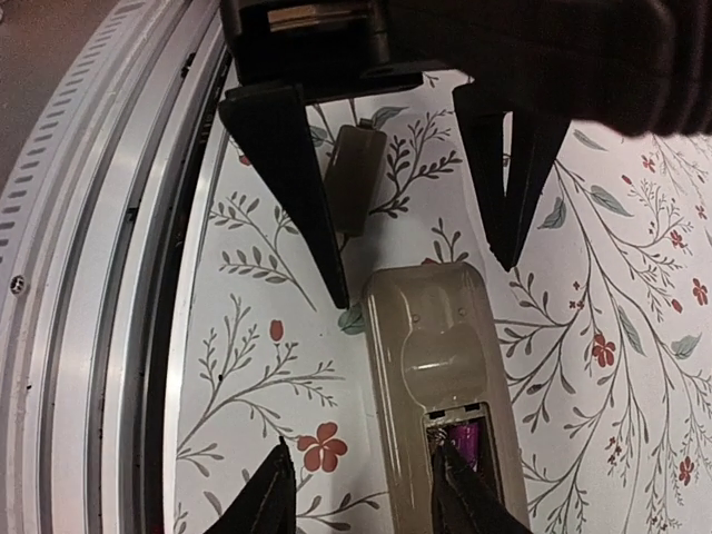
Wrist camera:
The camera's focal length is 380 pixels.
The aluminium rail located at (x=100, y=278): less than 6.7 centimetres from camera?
no
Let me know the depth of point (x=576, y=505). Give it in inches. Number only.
4.7
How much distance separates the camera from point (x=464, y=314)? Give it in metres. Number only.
0.131
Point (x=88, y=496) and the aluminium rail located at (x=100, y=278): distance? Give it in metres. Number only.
0.099
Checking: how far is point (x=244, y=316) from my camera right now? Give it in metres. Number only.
0.148
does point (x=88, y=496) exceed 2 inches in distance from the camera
yes
